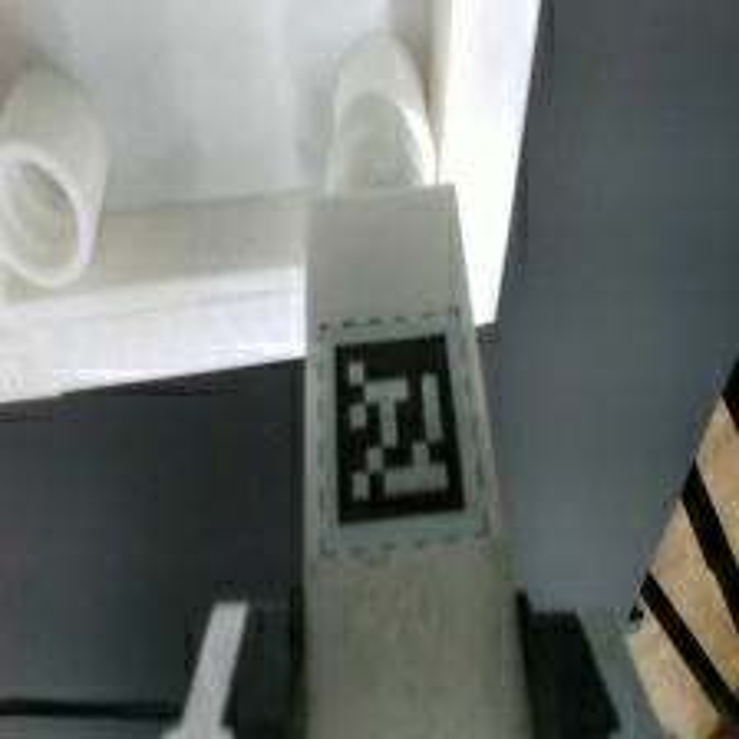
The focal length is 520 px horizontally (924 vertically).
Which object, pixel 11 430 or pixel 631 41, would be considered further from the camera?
pixel 11 430

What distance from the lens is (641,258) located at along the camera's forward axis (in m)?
0.250

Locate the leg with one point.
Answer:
(404, 414)

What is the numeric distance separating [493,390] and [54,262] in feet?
0.659

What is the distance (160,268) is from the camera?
0.187 metres

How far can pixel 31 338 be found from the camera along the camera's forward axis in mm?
186

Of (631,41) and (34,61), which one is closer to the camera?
(34,61)

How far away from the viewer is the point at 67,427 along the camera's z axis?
249 millimetres

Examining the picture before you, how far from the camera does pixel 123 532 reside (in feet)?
0.944

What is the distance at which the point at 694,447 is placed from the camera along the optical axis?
32.4 centimetres

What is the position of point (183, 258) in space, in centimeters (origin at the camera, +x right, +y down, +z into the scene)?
(-7.0, -2.1, 19.0)

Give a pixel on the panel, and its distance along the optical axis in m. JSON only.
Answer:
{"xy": [166, 315], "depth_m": 0.190}

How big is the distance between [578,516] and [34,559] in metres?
0.325

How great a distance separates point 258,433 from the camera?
0.877ft

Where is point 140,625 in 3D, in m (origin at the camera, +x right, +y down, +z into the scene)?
(-0.148, 0.093, 0.329)

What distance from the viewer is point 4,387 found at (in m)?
0.193

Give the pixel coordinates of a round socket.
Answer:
(384, 133)

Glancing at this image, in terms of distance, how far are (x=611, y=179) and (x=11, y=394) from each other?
9.71 inches

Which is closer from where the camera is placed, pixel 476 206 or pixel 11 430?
pixel 476 206
